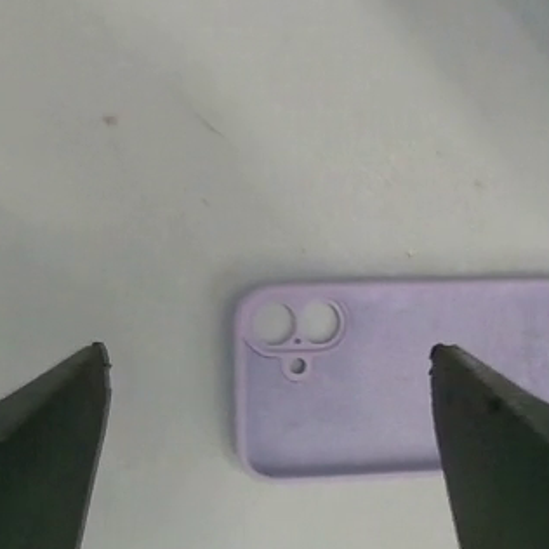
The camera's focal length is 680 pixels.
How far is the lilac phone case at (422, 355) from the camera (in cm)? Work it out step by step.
True span ≈ 7.5 cm
Edges: (421, 282), (426, 471)
Span in pixels = √((426 − 421)² + (471 − 282)²) = 189 px
Depth = focal length × true span ÷ span in pixels = 680 × 7.5 ÷ 189 = 27.0 cm
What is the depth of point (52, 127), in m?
0.245
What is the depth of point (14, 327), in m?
0.247
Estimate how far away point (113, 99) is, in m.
0.247
